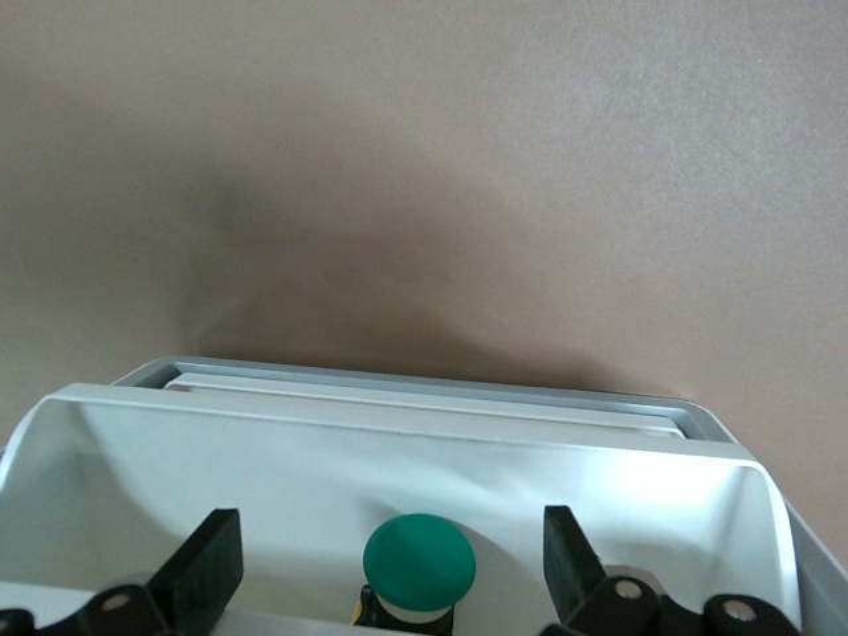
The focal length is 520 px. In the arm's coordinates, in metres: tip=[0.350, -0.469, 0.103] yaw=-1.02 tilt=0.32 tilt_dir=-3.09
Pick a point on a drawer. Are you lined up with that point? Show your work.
Drawer: pixel (399, 464)
Where the gripper would land: (406, 481)
Error right in the picture ≈ -0.002 m
Error up in the picture ≈ 0.007 m
Picture right, in the arm's axes = (cos(yaw), sin(yaw)) = (cos(-1.02), sin(-1.02)) = (0.523, -0.852)
Picture up, in the arm's axes = (-sin(yaw), cos(yaw)) = (0.852, 0.523)
Move = error right * picture right + error up * picture up = -0.002 * (0.523, -0.852) + 0.007 * (0.852, 0.523) = (0.005, 0.005) m
Goal = tip + move = (0.350, -0.469) + (0.005, 0.005) = (0.355, -0.464) m
Distance to move = sqrt(0.005^2 + 0.005^2) = 0.007 m
Lined up (within 0.02 m)? 0.007 < 0.02, so yes
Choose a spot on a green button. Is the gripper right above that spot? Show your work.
Green button: pixel (420, 563)
Where the gripper would land: (406, 481)
Error right in the picture ≈ 0.008 m
Error up in the picture ≈ -0.017 m
Picture right, in the arm's axes = (cos(yaw), sin(yaw)) = (cos(-1.02), sin(-1.02)) = (0.523, -0.852)
Picture up, in the arm's axes = (-sin(yaw), cos(yaw)) = (0.852, 0.523)
Move = error right * picture right + error up * picture up = 0.008 * (0.523, -0.852) + (-0.017) * (0.852, 0.523) = (-0.010, -0.016) m
Goal = tip + move = (0.350, -0.469) + (-0.010, -0.016) = (0.340, -0.485) m
Distance to move = sqrt((-0.010)^2 + (-0.016)^2) = 0.019 m
Lined up (within 0.02 m)? 0.019 < 0.02, so yes
